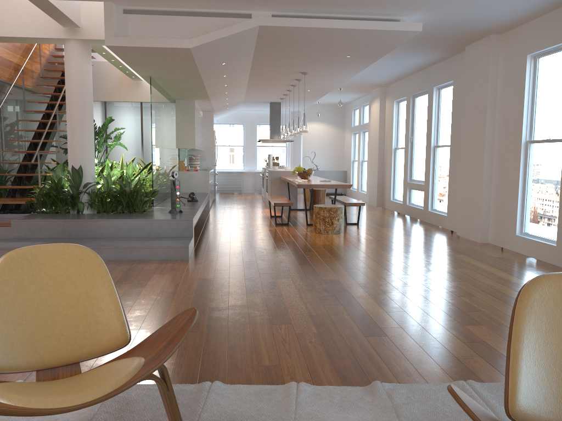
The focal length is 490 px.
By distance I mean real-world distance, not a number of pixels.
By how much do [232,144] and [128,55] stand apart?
31.8 ft

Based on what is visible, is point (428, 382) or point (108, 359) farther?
point (108, 359)

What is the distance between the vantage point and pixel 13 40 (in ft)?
20.4

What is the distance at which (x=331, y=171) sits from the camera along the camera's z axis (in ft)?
47.7

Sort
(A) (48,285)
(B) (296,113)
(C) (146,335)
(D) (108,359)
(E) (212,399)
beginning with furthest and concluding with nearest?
(B) (296,113) > (C) (146,335) > (D) (108,359) > (E) (212,399) > (A) (48,285)

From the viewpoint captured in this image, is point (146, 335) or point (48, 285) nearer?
point (48, 285)

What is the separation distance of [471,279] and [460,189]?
283cm

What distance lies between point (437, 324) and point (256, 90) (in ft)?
26.1

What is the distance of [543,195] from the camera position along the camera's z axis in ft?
18.1

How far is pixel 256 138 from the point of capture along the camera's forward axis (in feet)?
50.2

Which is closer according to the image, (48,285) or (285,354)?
(48,285)

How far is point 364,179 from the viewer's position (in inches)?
510

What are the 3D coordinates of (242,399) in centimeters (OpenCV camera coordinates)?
(-18, 88, 225)

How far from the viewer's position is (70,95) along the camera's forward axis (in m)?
6.19

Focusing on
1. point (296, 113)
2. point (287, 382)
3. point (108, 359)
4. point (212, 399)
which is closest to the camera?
point (212, 399)

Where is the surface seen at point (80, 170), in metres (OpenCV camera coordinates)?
(-2.56, -0.51, 6.21)

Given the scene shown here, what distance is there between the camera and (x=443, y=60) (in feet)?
25.8

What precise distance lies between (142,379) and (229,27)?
4365 millimetres

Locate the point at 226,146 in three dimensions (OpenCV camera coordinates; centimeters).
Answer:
(-169, -200, 1521)

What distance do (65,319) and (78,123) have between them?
4.80 meters

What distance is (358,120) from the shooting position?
1326cm

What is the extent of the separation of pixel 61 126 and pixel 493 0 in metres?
8.65

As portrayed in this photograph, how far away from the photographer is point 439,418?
2106 mm
